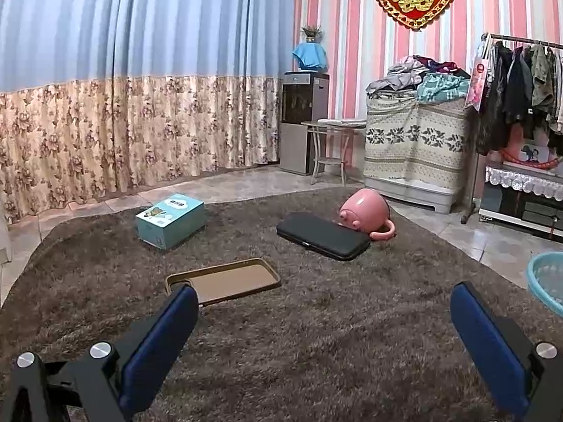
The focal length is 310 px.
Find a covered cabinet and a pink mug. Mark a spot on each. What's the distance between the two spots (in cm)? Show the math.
Covered cabinet: at (415, 149), depth ≈ 215.9 cm
Pink mug: at (366, 215), depth ≈ 52.6 cm
Gap across the image ≈ 72.0 cm
Depth gap = 215.9 − 52.6 = 163.3 cm
Straight-line distance = √(gap across the image² + depth gap²) = √(72.0² + 163.3²) = 178.5 cm
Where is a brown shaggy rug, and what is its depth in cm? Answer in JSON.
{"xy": [303, 357], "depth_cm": 27.2}
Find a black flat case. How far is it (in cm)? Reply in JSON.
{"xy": [323, 237], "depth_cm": 50.6}
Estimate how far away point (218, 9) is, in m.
2.334
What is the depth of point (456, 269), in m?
0.442
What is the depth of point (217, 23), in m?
2.383
